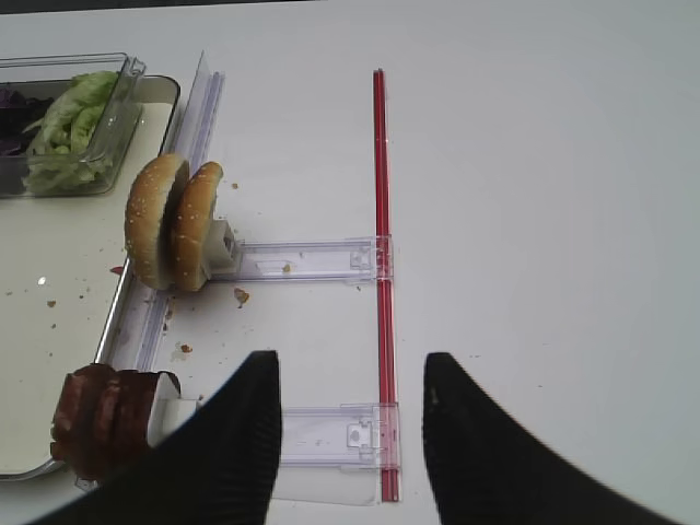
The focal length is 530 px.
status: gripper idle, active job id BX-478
<question>What's the range from the camera to the white table seen at (546, 219), in metres? Round it. Use a full sentence.</question>
<answer>The white table seen at (546, 219) appears at a camera distance of 0.40 metres.</answer>
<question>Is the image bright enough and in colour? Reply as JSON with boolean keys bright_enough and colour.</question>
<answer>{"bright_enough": true, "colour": true}</answer>
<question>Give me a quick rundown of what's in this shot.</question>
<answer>A gripper's two dark fingers over a white surface, with bun halves and dark reddish-brown round pieces by clear plastic guides on the left, and a clear bin of greens at the top left.</answer>
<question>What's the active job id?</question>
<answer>BX-478</answer>
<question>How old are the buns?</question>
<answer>Can't tell from a photo.</answer>
